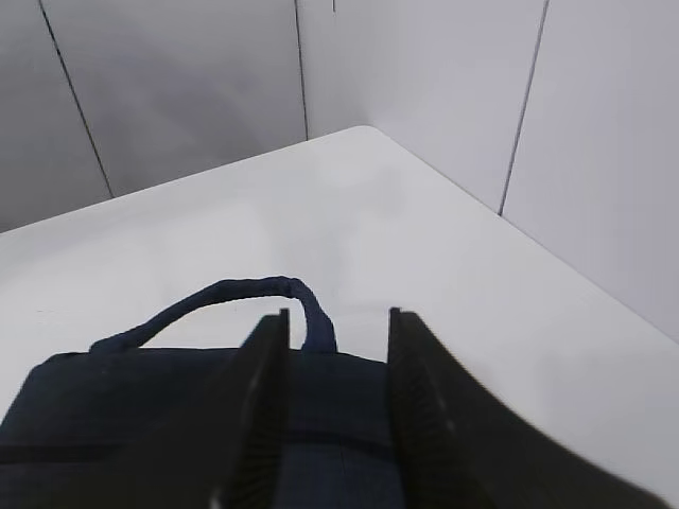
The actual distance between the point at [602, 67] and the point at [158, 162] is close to 79.1 cm.
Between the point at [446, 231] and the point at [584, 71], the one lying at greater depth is the point at [446, 231].
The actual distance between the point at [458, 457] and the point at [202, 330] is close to 50.0 cm.
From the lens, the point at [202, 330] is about 53.5 cm away.
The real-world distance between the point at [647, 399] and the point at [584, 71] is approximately 30.6 cm.
